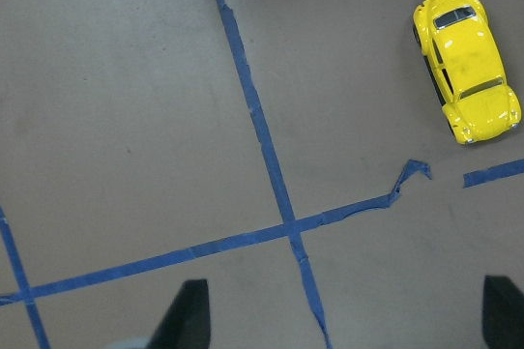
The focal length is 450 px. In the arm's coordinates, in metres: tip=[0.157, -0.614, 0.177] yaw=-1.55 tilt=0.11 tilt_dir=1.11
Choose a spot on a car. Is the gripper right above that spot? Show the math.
Car: at (480, 107)
Spot straight below the gripper: (351, 192)
Gap right in the picture ≈ 0.089 m
Gap up in the picture ≈ 0.063 m
Picture right, in the arm's axes = (cos(yaw), sin(yaw)) = (cos(-1.55), sin(-1.55)) = (0.021, -1.000)
Picture up, in the arm's axes = (-sin(yaw), cos(yaw)) = (1.000, 0.021)
Move = gap right · picture right + gap up · picture up = 0.089 · (0.021, -1.000) + 0.063 · (1.000, 0.021) = (0.065, -0.088) m
Target = tip + move = (0.157, -0.614) + (0.065, -0.088) = (0.222, -0.702) m
Length of the move = √(0.065² + (-0.088)²) = 0.109 m
Lined up (within 0.02 m)? 0.109 ≥ 0.02, so no
